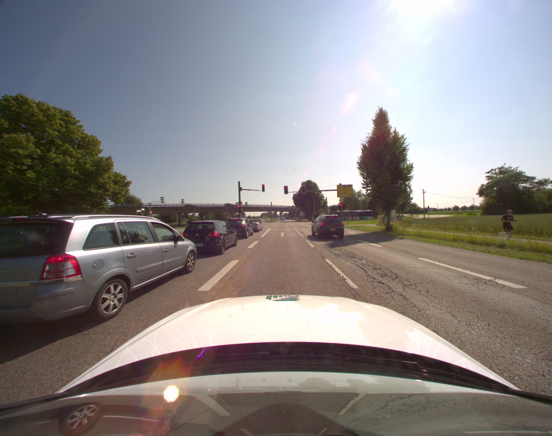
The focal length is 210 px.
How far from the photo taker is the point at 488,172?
59.0 meters

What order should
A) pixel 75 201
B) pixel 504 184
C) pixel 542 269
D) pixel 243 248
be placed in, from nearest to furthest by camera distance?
pixel 542 269
pixel 243 248
pixel 75 201
pixel 504 184

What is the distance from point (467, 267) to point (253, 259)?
6.48 meters

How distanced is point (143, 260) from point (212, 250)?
14.8 feet

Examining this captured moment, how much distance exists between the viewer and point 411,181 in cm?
1989

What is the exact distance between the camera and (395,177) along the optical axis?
19.1 metres

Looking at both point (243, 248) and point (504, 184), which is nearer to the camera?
point (243, 248)

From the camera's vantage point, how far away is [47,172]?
18818 mm

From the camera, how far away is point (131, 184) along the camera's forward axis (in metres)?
27.1

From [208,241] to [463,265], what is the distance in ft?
28.3

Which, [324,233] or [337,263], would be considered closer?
[337,263]

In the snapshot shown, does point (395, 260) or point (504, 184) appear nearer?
point (395, 260)

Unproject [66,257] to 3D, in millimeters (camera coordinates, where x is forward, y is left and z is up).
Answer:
(2736, 2826, -538)

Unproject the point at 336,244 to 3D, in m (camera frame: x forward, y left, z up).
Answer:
(11.22, -3.07, -1.48)

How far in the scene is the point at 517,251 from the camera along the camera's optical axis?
8.65 m

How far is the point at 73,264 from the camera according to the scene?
2719 mm

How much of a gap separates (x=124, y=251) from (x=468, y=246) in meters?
13.3

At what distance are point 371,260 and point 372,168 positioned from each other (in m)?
14.2

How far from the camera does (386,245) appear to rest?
10.4m

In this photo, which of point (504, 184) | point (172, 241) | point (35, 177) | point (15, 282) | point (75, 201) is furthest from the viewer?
point (504, 184)

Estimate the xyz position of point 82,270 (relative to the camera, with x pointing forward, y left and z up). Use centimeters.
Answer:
(282, 270, -72)

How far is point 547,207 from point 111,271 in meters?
62.9

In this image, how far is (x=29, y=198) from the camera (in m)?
18.0
